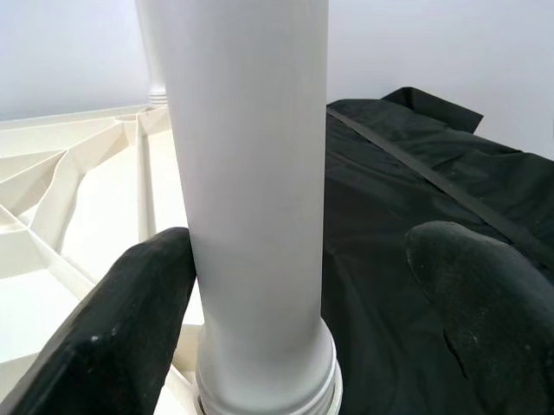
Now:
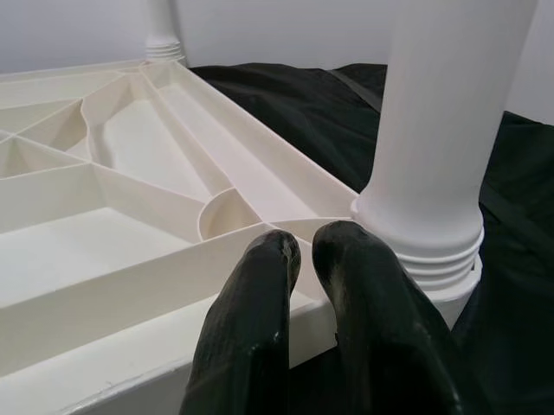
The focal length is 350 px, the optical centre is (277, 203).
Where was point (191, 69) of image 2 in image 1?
hidden
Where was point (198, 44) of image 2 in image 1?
hidden
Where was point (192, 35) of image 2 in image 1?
hidden
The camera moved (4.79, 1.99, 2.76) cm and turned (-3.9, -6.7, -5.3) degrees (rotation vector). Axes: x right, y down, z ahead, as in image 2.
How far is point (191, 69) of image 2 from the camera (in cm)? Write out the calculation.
Match in image 1: hidden, so can't triangulate
Estimated depth ≈ 48.8 cm
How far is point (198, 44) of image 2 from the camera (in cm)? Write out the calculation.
Match in image 1: hidden, so can't triangulate
Estimated depth ≈ 49.7 cm
